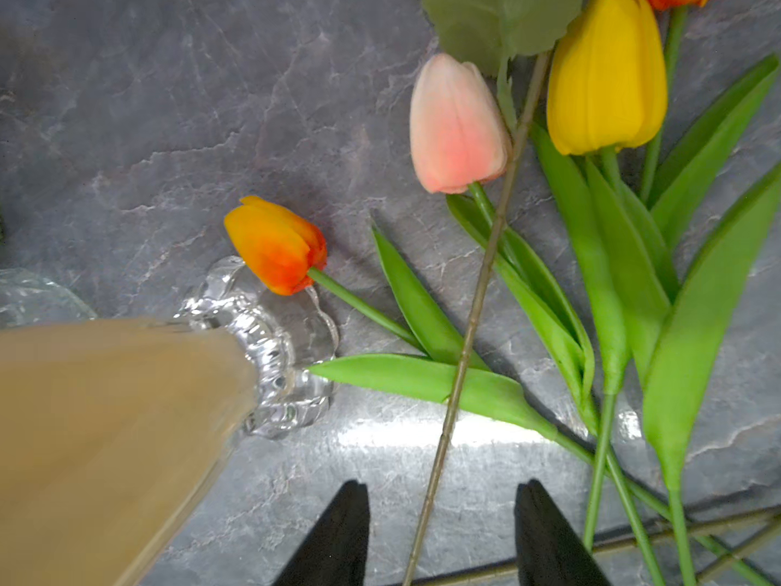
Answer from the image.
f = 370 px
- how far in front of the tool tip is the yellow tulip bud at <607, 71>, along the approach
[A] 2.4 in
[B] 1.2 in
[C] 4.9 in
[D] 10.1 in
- A
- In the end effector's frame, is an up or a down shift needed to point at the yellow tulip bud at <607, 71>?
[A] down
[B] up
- B
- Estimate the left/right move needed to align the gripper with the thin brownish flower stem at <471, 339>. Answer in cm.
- 1.2 cm to the right.
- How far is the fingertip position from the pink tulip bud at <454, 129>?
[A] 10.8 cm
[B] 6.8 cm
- A
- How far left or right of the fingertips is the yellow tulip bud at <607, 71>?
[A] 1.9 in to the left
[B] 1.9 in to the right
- B
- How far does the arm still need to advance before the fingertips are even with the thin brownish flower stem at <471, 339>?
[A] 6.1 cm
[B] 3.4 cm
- A
